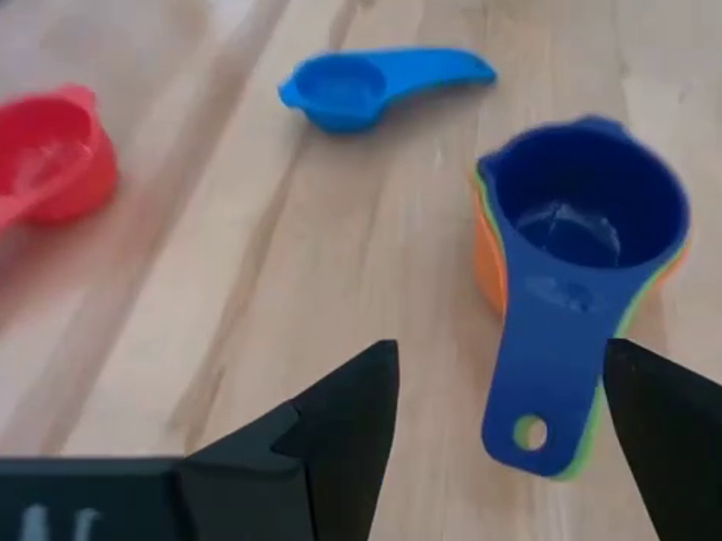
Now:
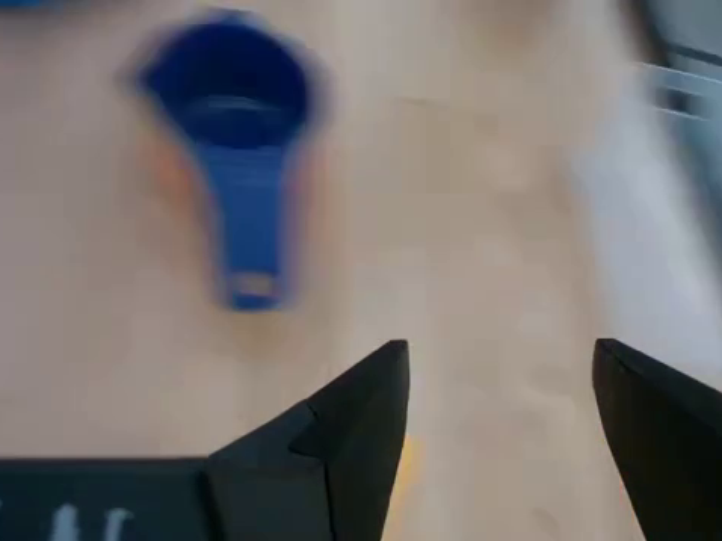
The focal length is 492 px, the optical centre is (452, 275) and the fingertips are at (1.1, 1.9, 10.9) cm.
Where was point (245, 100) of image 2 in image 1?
[594, 215]
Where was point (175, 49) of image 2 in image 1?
[523, 145]
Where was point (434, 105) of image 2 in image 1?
out of view
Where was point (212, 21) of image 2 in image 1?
[569, 123]
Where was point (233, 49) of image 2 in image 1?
[593, 155]
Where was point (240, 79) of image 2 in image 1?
[597, 190]
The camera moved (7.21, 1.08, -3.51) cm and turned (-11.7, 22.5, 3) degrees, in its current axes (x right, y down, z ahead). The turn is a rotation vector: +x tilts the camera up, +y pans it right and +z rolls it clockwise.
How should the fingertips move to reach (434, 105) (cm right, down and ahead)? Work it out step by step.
In image 1: out of view, so can't triangulate
Depth by eye ≈ 32.6 cm
Right of the camera = (x − centre x) × depth ÷ focal length = (434 − 452) × 32.6 ÷ 492 = -1.2 cm
Down from the camera = (y − centre y) × depth ÷ focal length = (105 − 275) × 32.6 ÷ 492 = -11.3 cm
From the fingertips = (right, down, depth) − fingertips = (-1.2, -11.3, 32.6) − (1.1, 1.9, 10.9) = (-2.3, -13.2, 21.7) cm
Is that point where the fingertips would close? no
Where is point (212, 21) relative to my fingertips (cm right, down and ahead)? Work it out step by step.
In image 1: (569, 123)
Lens distortion: small
Without the rotation = (569, 123) rotated by (11.7, -22.5, -3) degrees = (362, 4)
Disparity in x = 362 − 212 = 150 px
Pixels from centre = 362 − 452 = -90 px
Depth = (focal length × move right − pixels from centre × move ahead) ÷ disparity = (492 × 7.21 − (-90) × (-3.51)) ÷ 150 = (3547.32 − 315.9) ÷ 150 = 3231.42 ÷ 150 = 21.5 cm
Right of the camera ≈ -10.6 cm
Down from the camera ≈ -11.2 cm
From the fingertips = (right, down, depth) − fingertips = (-10.6, -11.2, 21.5) − (1.1, 1.9, 10.9) = (-11.7, -13.1, 10.6) cm
Is that point where the fingertips would close? no
